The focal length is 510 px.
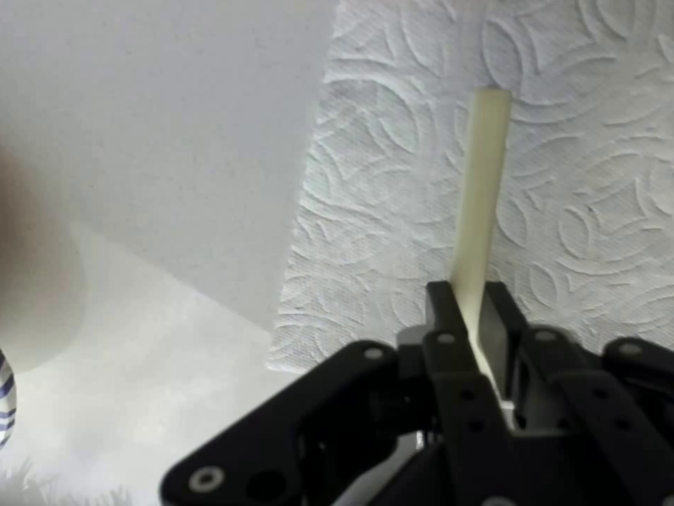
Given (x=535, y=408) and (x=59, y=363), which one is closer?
(x=535, y=408)

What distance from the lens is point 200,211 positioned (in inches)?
7.87

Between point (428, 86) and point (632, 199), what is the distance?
9.1 centimetres

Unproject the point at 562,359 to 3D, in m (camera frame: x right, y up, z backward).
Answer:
(0.052, -0.024, -0.114)

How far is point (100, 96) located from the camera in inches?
6.95

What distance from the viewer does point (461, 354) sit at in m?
0.119

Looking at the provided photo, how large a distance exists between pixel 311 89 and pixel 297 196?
0.133 feet

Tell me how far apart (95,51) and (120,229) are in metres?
0.066

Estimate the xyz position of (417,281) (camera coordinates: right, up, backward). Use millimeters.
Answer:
(34, -12, -215)

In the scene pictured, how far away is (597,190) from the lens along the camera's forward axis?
18.7 centimetres

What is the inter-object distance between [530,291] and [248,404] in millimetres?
147

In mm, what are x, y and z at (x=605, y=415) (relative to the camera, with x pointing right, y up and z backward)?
(48, -29, -88)

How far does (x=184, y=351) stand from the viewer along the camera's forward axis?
241mm

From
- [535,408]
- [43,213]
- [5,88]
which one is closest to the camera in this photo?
[535,408]

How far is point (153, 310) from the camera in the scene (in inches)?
8.97

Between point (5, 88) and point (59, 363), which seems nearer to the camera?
point (5, 88)

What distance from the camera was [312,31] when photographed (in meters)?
0.161

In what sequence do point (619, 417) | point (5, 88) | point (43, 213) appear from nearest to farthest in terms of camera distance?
point (619, 417) < point (5, 88) < point (43, 213)

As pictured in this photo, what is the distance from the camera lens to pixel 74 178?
19.4 cm

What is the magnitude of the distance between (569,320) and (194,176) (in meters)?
0.169

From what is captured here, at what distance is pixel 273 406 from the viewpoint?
4.06 inches

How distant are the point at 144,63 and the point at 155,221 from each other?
59 mm
